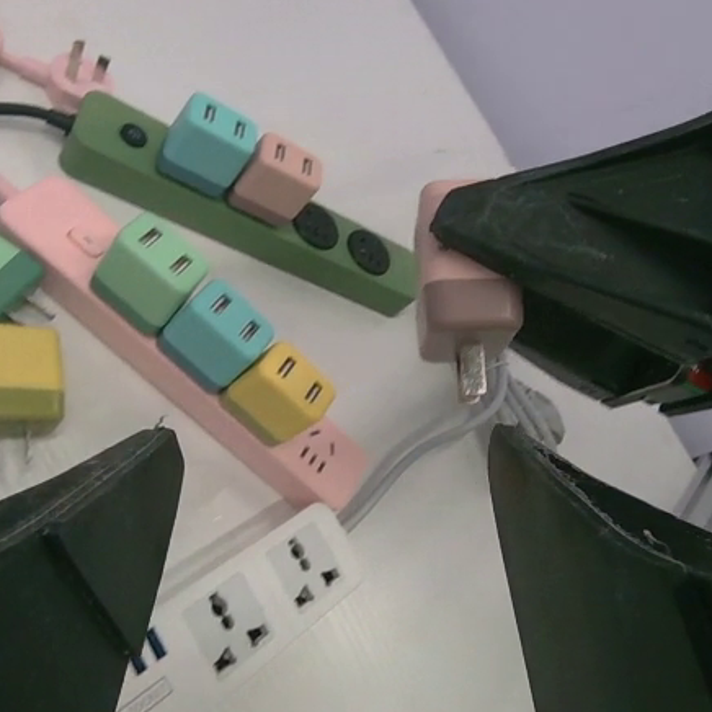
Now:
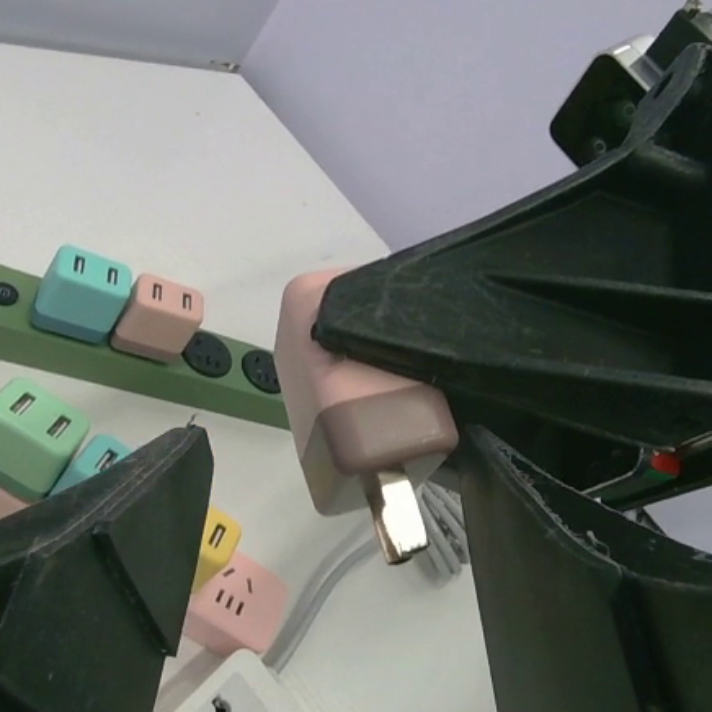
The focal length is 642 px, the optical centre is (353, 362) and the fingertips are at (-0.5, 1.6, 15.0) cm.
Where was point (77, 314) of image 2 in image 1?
[201, 164]
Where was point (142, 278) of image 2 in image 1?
[267, 136]
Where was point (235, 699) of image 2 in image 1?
[309, 544]
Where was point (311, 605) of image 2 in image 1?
[387, 476]
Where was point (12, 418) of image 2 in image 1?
[139, 250]
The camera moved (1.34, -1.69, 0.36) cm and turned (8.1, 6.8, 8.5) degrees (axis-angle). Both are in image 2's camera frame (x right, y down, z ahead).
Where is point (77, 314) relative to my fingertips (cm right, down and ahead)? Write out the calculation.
Same point in image 1: (201, 164)
Lens distortion: small
Corrected for the turn = (201, 164) rotated by (-8.1, -6.8, -8.5) degrees = (102, 284)
Shift in y = 284 - 314 = -30 px
Pixels from centre = 284 - 362 = -78 px
Depth = (focal length · move down - pixels from centre · move ahead) / shift = (642 · (-1.69) - (-78) · 0.36) / (-30) = (-1084.98 - (-28.08)) / (-30) = -1056.9 / (-30) = 35.2 cm
Right of the camera = (x - centre x) · depth / focal length = (77 - 353) · 35.2 / 642 = -15.1 cm
Down from the camera = (y - centre y) · depth / focal length = (314 - 362) · 35.2 / 642 = -2.6 cm
From the fingertips = (right, down, depth) - fingertips = (-15.1, -2.6, 35.2) - (-0.5, 1.6, 15.0) = (-14.6, -4.2, 20.2) cm
Is that point where the fingertips would close? no
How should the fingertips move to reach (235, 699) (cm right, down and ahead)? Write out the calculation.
Same point in image 1: (309, 544)
Lens distortion: small, but the parallax is too slight for a reliable depth
Depth by eye ≈ 29.6 cm
Right of the camera ≈ -5.5 cm
Down from the camera ≈ 15.8 cm
From the fingertips = (right, down, depth) - fingertips = (-5.5, 15.8, 29.6) - (-0.5, 1.6, 15.0) = (-5.0, 14.2, 14.6) cm
Is that point where the fingertips would close? no
